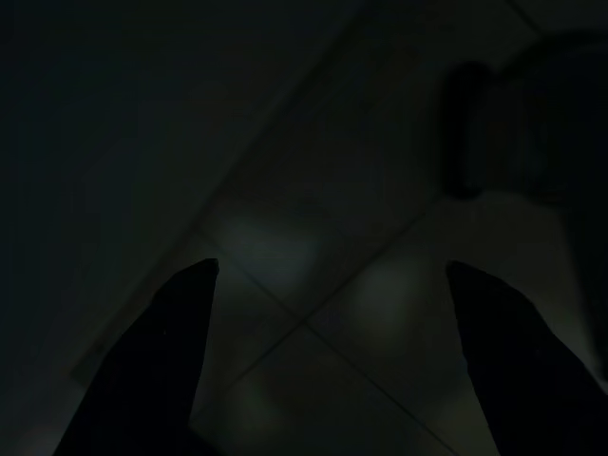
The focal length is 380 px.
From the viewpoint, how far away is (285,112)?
1.750 ft

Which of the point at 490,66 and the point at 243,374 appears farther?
the point at 243,374

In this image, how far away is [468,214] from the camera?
21.66 inches

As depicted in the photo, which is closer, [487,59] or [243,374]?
[487,59]

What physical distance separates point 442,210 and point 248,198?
288 millimetres

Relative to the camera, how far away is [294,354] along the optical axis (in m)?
0.654

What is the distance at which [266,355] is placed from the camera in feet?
2.171

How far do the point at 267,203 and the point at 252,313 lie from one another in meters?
0.193

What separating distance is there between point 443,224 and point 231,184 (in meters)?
0.320

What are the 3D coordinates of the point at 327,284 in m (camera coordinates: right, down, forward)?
(0.036, 0.088, 0.609)

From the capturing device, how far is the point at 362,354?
2.088ft

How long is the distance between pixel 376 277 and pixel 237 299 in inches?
9.08

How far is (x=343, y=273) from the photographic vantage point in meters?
0.599

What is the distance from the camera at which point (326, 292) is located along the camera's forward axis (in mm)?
612

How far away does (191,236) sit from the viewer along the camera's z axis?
1.977 ft

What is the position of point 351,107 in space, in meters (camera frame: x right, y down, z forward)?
(0.066, -0.168, 0.524)

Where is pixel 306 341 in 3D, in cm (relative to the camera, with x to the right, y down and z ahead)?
(0.3, 18.9, 64.2)

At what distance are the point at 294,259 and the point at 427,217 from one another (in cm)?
21.1

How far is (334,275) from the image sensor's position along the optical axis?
1.978 ft

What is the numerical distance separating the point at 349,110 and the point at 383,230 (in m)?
0.181
